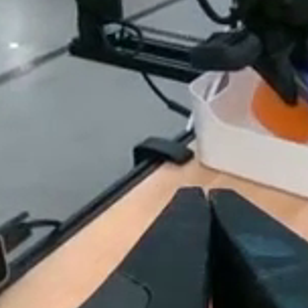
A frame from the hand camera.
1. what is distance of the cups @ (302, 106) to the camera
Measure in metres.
Approximately 0.61 metres.
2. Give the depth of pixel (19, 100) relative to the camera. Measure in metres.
Approximately 2.75 metres.
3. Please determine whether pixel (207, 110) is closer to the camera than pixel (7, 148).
Yes.
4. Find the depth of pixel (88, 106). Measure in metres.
Approximately 2.70 metres.
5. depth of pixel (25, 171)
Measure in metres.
Approximately 2.28 metres.
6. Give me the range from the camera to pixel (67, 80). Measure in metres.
Approximately 2.93 metres.
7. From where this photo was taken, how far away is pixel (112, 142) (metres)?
Approximately 2.43 metres.
